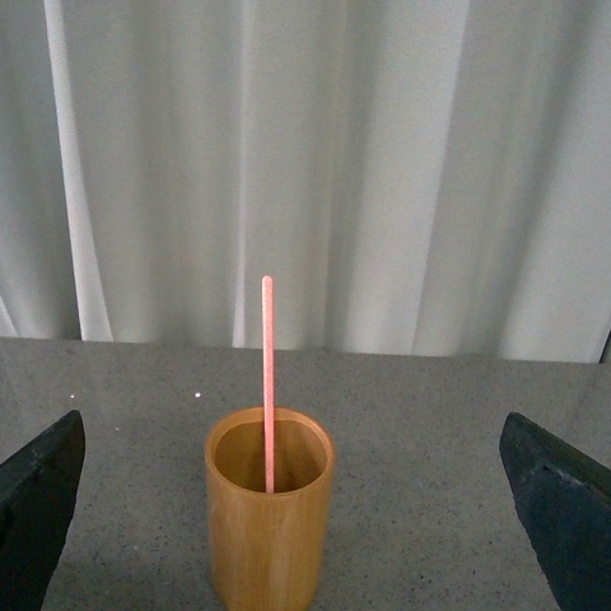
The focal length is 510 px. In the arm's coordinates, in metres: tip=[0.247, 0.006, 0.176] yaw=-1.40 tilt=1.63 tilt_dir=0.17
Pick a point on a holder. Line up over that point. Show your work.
Holder: at (270, 528)
Going straight down, the gripper lands: below the image
Offset right in the image ≈ 0.004 m
Offset up in the image ≈ 0.128 m
Image right, in the arm's axes = (cos(yaw), sin(yaw)) = (cos(-1.40), sin(-1.40)) = (0.170, -0.985)
Image up, in the arm's axes = (-sin(yaw), cos(yaw)) = (0.985, 0.170)
Move = offset right * image right + offset up * image up = 0.004 * (0.170, -0.985) + 0.128 * (0.985, 0.170) = (0.127, 0.018) m
Target = tip + move = (0.247, 0.006) + (0.127, 0.018) = (0.374, 0.024) m
Distance to move = sqrt(0.127^2 + 0.018^2) = 0.128 m
Lined up before the move (within 0.02 m)? 0.128 >= 0.02, so no
